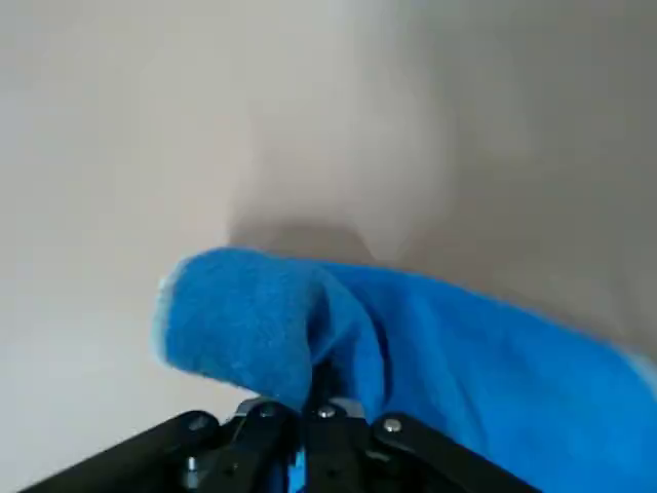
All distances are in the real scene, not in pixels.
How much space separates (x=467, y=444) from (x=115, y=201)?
205mm

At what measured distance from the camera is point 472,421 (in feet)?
0.511

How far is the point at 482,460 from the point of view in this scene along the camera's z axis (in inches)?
3.52

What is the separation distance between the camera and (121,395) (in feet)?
0.766

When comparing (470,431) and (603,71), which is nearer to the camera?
(603,71)

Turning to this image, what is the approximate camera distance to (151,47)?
18.9cm

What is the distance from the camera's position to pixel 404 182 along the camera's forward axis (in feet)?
0.527

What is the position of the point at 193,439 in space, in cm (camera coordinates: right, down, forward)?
(-3.4, 4.7, 9.8)

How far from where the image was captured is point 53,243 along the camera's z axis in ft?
0.759

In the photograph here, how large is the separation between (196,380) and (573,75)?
21.7cm

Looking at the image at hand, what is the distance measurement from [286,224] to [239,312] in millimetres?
63

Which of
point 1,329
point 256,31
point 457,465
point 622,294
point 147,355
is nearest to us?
point 457,465

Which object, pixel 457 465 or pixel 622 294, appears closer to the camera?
pixel 457 465

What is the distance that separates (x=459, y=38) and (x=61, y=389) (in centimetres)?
29.3

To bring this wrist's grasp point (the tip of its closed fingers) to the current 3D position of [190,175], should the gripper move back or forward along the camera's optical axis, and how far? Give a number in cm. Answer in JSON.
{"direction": "forward", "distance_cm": 3.7}

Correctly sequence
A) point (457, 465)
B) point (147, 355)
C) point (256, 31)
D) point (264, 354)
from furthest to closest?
point (147, 355)
point (256, 31)
point (264, 354)
point (457, 465)

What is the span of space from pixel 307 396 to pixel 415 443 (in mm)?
36

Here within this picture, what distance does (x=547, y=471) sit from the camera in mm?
157

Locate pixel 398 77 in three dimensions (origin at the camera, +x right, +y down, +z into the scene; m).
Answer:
(0.027, -0.068, 0.155)

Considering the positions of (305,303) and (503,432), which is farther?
(503,432)

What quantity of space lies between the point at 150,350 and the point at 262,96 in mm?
149

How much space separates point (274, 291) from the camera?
0.132 meters

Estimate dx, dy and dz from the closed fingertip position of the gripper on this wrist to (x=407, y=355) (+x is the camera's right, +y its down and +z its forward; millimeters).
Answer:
(39, -10, 1)

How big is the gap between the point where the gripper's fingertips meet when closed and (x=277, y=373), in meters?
0.040

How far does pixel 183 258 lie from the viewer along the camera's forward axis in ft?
0.662

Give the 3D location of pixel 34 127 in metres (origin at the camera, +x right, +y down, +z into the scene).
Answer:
(-0.167, -0.070, 0.222)

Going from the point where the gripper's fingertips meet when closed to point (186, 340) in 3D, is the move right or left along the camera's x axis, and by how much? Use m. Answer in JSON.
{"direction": "left", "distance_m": 0.038}
